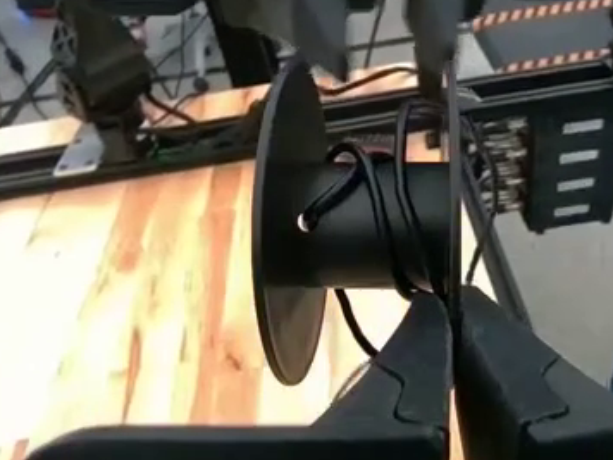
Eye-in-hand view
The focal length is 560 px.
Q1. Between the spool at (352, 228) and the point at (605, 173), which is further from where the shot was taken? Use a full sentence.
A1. Of the two, the point at (605, 173) and the spool at (352, 228), the farther is the point at (605, 173).

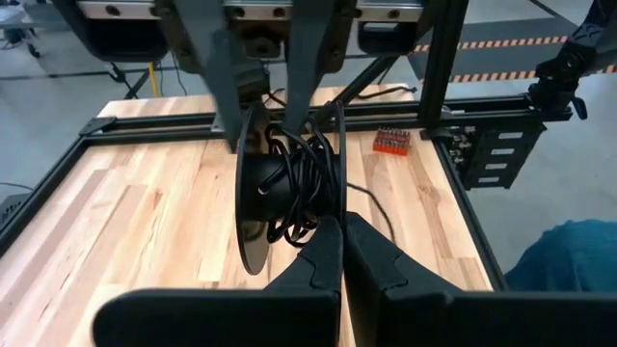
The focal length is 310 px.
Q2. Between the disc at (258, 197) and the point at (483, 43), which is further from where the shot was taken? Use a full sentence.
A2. Of the two, the point at (483, 43) and the disc at (258, 197), the farther is the point at (483, 43).

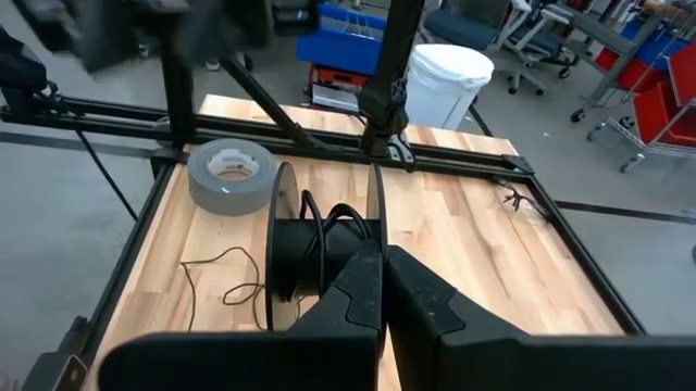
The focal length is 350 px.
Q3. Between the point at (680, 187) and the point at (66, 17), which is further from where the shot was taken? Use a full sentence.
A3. Of the two, the point at (66, 17) and the point at (680, 187), the farther is the point at (680, 187).

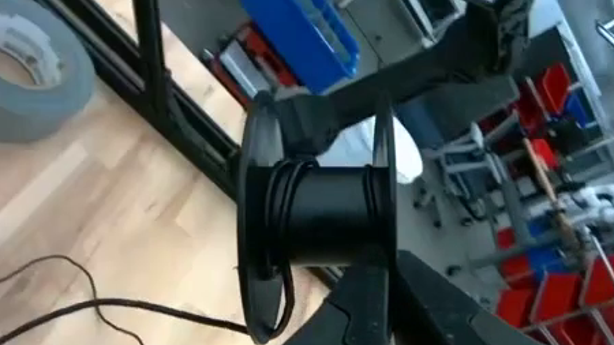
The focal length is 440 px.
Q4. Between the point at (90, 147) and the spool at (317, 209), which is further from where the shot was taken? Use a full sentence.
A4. Of the two, the spool at (317, 209) and the point at (90, 147), the farther is the point at (90, 147).

